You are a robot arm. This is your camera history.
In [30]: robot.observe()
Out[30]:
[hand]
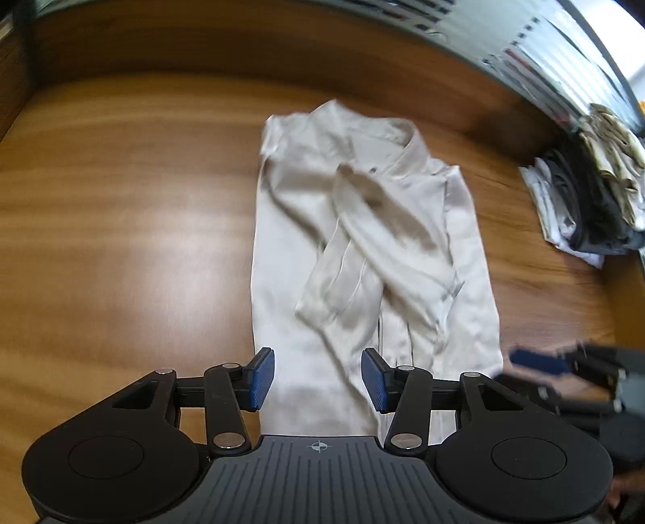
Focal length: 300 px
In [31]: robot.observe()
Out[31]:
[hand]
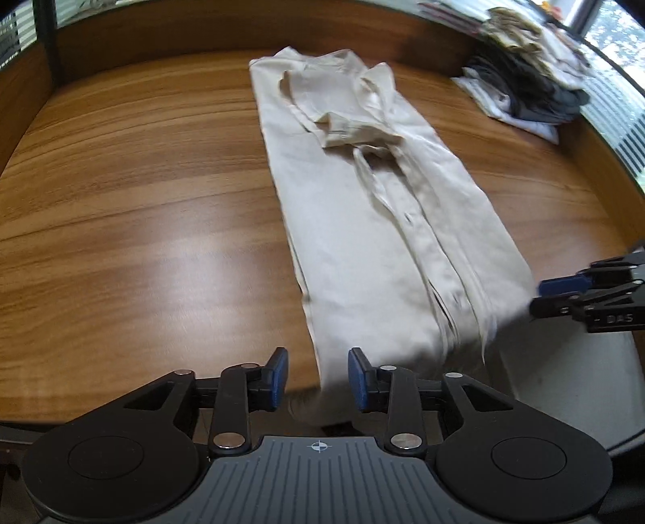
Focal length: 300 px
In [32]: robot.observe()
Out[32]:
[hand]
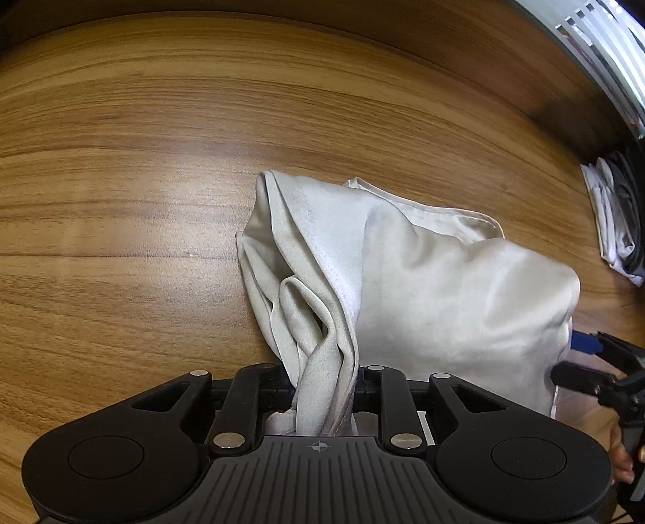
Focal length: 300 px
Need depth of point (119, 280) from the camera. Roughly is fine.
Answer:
About 0.15 m.
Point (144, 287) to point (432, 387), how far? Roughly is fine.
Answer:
About 0.15 m.
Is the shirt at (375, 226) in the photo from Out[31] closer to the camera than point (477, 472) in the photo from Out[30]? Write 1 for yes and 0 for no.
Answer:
0
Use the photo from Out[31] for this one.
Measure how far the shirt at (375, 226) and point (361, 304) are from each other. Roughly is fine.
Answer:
About 0.08 m.
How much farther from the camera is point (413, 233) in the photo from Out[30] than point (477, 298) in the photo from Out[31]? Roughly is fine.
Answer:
0.06 m.
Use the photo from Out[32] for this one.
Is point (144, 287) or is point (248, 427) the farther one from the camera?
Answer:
Point (144, 287).
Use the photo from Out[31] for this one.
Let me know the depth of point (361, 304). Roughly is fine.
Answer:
About 0.23 m.
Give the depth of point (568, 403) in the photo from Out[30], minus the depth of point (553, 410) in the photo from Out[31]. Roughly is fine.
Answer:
-0.60 m.
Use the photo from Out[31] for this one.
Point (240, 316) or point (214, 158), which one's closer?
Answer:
Point (240, 316).
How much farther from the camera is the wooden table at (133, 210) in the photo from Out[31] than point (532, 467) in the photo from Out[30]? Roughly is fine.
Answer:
0.19 m.
